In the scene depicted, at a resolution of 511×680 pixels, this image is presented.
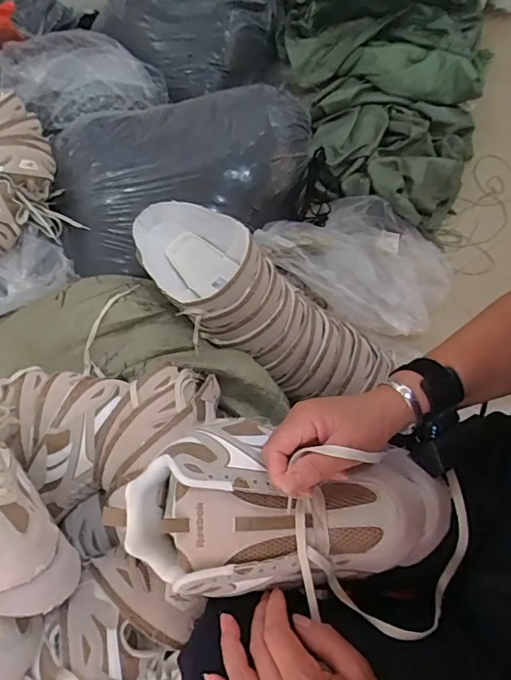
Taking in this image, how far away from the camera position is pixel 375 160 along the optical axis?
1.093 meters

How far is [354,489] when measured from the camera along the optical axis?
40.9 centimetres

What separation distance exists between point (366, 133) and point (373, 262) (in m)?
0.380

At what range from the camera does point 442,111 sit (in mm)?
1187

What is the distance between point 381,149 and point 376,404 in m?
0.888

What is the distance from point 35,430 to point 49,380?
0.077m

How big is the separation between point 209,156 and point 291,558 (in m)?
0.829

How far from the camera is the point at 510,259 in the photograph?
42.07 inches

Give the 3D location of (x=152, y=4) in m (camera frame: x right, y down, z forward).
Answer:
(-0.259, -0.842, 1.215)

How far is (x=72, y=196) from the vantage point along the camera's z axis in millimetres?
1006

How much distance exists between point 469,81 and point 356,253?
600mm

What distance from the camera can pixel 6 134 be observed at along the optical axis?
941 mm

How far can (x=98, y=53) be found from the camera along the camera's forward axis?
45.14 inches

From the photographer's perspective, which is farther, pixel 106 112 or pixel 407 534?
pixel 106 112

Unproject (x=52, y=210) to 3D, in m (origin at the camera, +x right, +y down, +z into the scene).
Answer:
(-0.424, -0.270, 1.012)

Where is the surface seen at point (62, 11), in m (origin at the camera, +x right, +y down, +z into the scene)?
(-0.553, -0.941, 1.389)

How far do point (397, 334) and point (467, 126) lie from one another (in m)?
0.640

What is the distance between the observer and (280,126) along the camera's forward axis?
3.357 ft

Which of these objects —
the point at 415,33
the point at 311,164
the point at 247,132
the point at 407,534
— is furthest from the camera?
the point at 415,33

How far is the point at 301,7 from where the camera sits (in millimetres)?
1295

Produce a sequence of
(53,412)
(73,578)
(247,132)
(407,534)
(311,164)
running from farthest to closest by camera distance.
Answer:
(311,164) → (247,132) → (53,412) → (73,578) → (407,534)

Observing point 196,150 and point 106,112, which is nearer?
point 196,150

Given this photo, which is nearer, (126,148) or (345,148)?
(126,148)
